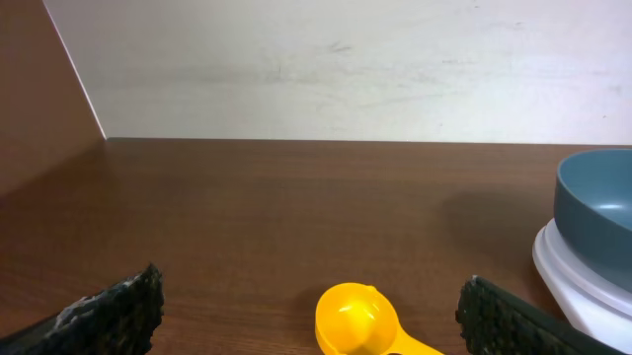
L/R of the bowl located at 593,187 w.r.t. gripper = right
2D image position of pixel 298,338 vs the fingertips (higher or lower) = lower
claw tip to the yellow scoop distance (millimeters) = 199
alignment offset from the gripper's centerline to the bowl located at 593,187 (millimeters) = right: 277 / down: 76
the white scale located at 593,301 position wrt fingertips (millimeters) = right: 227 / down: 133 / forward: 118
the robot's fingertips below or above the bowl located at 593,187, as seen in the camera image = below
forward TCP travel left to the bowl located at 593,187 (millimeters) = 210
